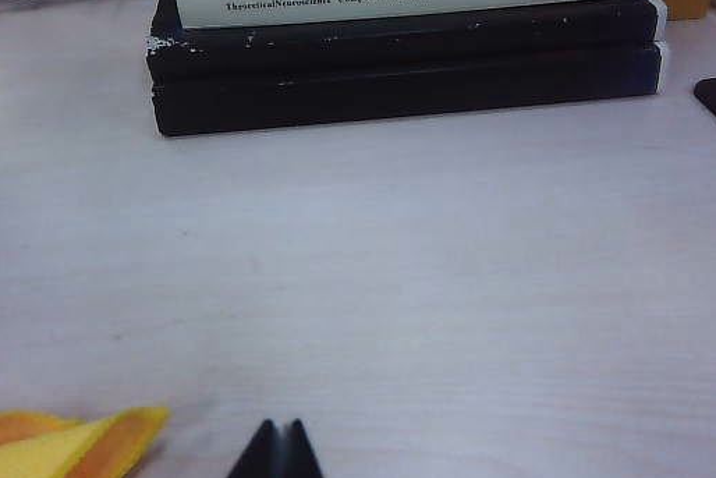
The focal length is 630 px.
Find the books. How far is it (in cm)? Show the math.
Pixel: (401, 9)
Edges: (150, 30), (663, 26)
Size in pixels = sqrt((663 - 150)^2 + (30 - 26)^2) = 513 px
Actual size: about 29.1 cm
Distance from the camera = focal length * actual size / size in pixels = 630 * 29.1 / 513 = 35.7 cm
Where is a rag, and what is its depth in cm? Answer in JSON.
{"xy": [18, 463], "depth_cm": 19.1}
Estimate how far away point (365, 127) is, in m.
0.361
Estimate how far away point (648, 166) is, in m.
0.322
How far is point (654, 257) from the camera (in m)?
0.272
